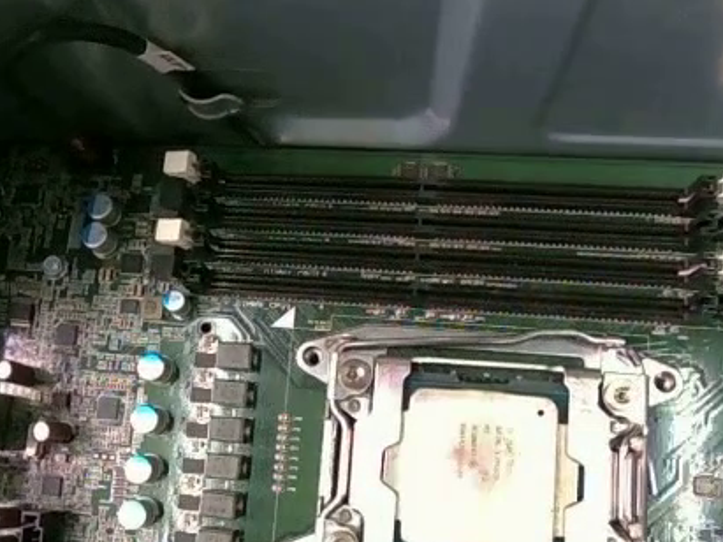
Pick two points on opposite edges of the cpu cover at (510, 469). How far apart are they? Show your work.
Physical span: about 8.3 cm
Endpoints: (322, 454), (646, 480)
Apparent span = sqrt((646 - 322)^2 + (480 - 454)^2) = 325 px
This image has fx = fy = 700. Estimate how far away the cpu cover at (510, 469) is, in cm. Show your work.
Depth = focal length * physical span / apparent span = 700 * 8.3 / 325 = 17.9 cm
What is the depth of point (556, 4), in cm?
13.8
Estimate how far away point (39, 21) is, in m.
0.16
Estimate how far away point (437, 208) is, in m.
0.20
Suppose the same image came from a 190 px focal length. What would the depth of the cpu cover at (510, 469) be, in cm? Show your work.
Depth = focal length * physical span / apparent span = 190 * 8.3 / 325 = 4.9 cm
